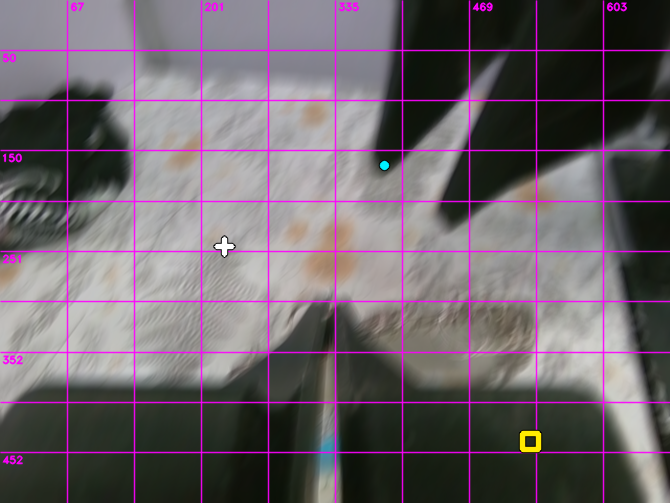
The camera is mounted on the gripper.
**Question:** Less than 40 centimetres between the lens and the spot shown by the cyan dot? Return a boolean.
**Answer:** True

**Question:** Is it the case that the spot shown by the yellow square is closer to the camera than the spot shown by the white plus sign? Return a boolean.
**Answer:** True

